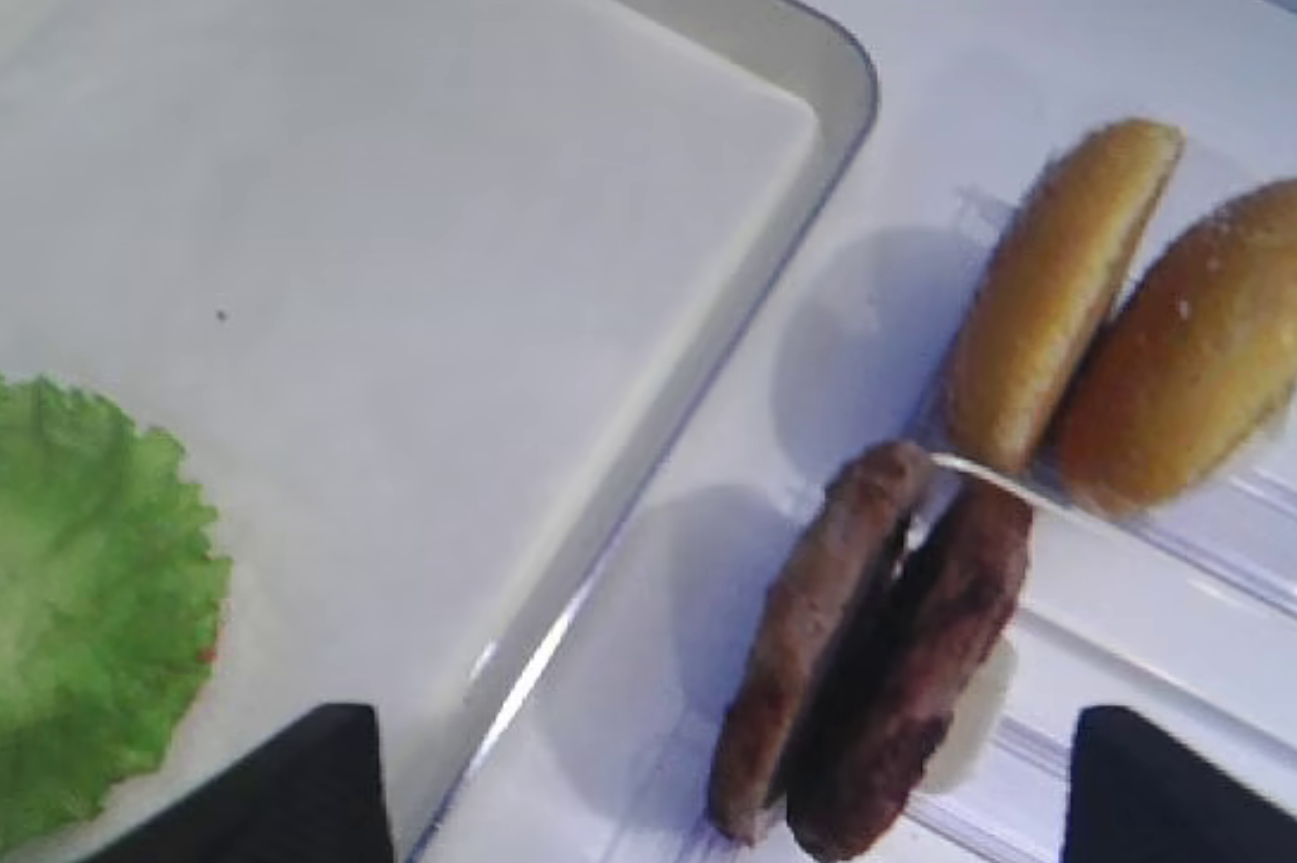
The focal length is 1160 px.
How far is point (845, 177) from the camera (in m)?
0.346
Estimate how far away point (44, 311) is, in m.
0.302
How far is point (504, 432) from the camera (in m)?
0.309
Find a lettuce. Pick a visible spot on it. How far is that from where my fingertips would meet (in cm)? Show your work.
Where the fingertips would meet: pixel (732, 762), depth: about 12.2 cm
Lettuce: pixel (96, 578), depth: about 26.9 cm
Ahead = object depth - fingertip depth = 26.9 - 12.2 = 14.7 cm
Right of the fingertips: about -14.6 cm
Down from the fingertips: about -1.3 cm
Distance = sqrt(ahead^2 + right^2 + down^2) = sqrt(14.7^2 + (-14.6)^2 + (-1.3)^2) = 20.8 cm
